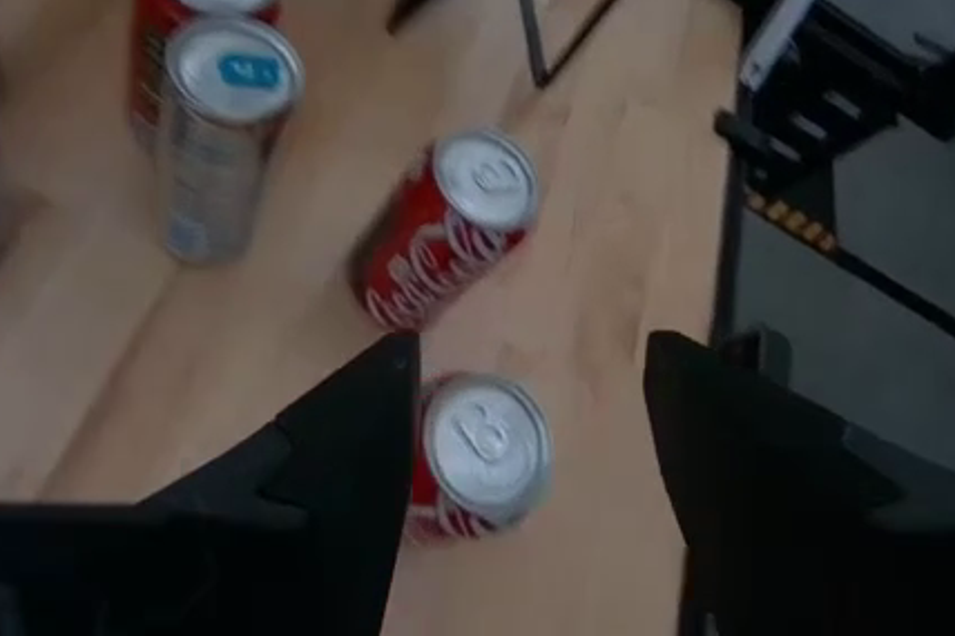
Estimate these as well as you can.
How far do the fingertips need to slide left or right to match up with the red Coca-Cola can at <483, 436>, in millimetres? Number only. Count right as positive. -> -6
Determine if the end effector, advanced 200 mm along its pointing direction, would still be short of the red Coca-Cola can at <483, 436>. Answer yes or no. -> No.
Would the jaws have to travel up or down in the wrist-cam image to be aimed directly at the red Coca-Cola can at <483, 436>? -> down
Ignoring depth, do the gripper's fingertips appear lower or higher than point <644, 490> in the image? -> Higher.
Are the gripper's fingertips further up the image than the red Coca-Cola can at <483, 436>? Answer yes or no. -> Yes.
